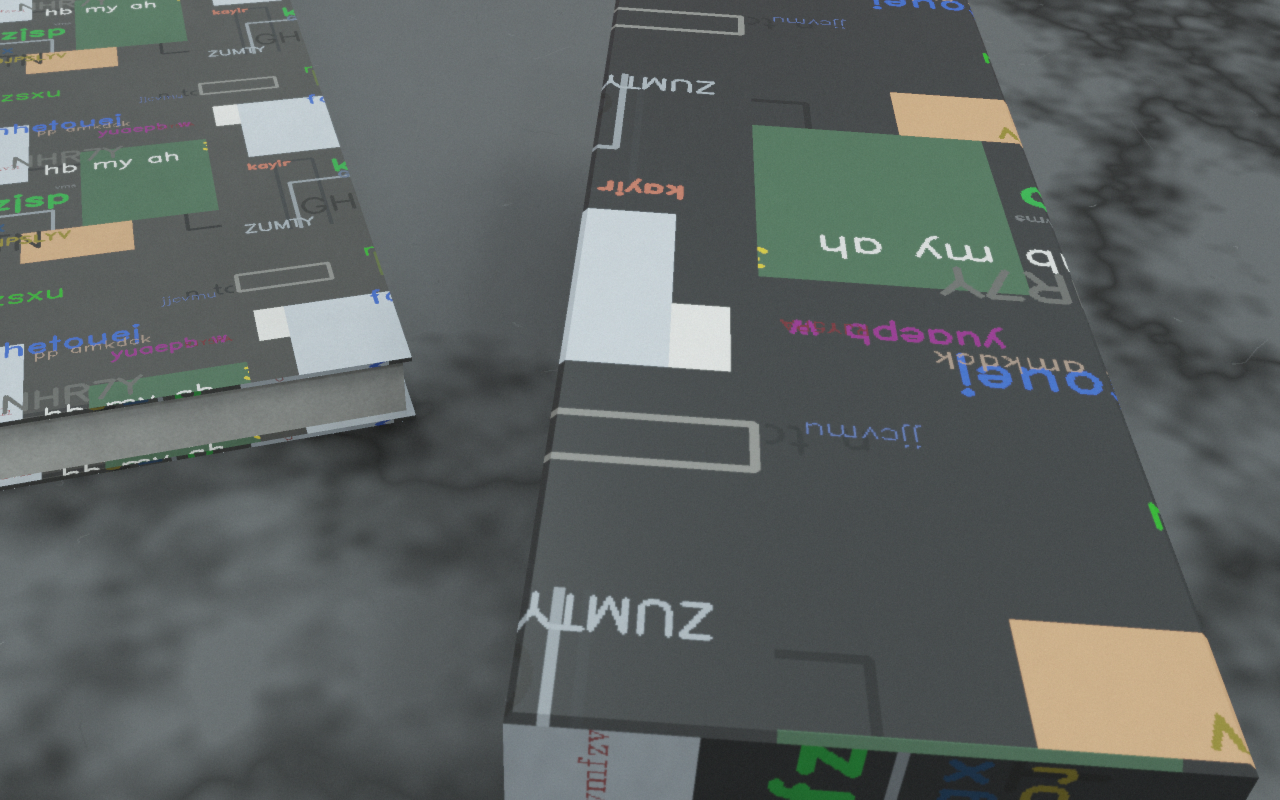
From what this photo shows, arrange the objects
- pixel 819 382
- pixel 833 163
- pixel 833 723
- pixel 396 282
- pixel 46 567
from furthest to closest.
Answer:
pixel 396 282, pixel 46 567, pixel 833 163, pixel 819 382, pixel 833 723

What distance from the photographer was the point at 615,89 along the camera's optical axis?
22.1 cm

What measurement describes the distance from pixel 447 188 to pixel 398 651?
5.94 inches

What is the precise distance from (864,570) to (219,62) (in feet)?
0.893

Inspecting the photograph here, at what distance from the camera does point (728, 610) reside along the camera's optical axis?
132 millimetres

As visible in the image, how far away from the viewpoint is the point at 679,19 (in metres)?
0.245

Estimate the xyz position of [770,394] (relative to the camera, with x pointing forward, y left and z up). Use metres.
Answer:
(0.159, -0.016, 0.001)

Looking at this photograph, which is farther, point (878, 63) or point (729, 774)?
point (878, 63)

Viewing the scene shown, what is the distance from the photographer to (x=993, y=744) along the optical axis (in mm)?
121

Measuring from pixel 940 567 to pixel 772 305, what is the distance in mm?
49

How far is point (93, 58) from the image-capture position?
13.60 inches

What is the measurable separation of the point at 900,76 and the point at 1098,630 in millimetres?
127

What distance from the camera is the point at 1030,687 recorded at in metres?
0.126

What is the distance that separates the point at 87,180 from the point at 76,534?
0.101 m

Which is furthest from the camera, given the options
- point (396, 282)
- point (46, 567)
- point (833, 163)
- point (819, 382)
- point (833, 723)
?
point (396, 282)

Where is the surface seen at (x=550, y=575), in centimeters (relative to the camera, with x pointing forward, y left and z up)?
(13.4, 0.9, -1.8)

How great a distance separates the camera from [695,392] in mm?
159

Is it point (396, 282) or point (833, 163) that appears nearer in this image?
point (833, 163)

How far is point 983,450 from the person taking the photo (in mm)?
153

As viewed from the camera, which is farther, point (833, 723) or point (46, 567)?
point (46, 567)

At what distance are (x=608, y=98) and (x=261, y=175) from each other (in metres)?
0.119

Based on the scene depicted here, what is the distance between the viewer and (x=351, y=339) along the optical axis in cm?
25.7

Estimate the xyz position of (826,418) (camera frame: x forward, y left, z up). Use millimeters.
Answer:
(156, -22, -2)
